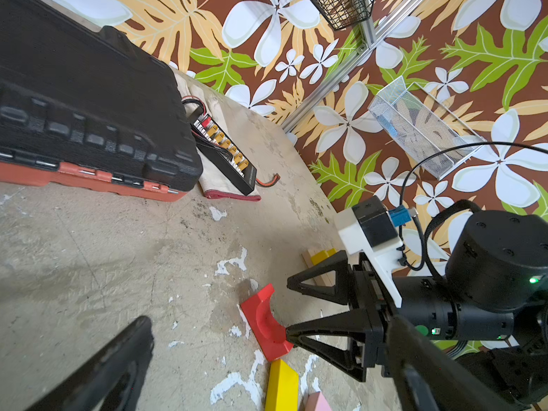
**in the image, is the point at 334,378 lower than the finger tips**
yes

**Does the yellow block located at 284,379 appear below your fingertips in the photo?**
yes

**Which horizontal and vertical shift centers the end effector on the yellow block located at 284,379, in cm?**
right by 1.6 centimeters, then down by 16.5 centimeters

